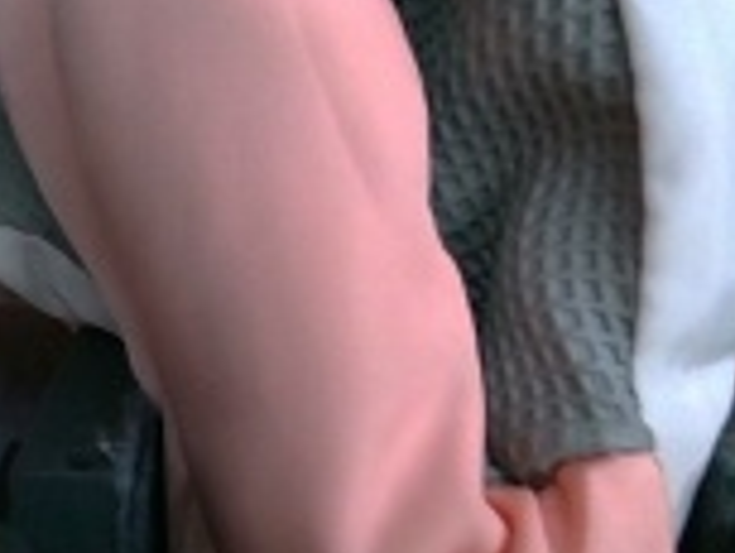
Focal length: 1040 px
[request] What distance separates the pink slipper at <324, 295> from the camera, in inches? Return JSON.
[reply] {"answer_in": 2.7}
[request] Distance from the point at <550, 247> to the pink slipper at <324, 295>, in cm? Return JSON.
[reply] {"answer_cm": 1.8}
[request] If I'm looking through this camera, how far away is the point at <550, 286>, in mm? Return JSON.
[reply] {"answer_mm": 75}
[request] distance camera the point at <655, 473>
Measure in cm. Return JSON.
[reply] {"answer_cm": 7.5}
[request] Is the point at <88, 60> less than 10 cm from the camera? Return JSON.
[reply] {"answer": true}
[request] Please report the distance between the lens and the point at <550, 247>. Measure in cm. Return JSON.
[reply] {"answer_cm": 7.5}
